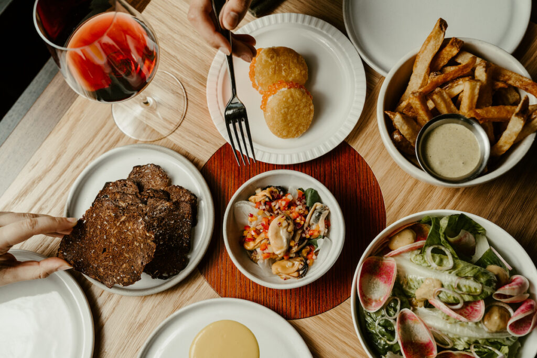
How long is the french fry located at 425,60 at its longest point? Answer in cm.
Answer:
9.3
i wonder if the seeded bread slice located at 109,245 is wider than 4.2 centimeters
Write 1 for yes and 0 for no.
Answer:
1
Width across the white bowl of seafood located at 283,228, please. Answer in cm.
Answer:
12.3
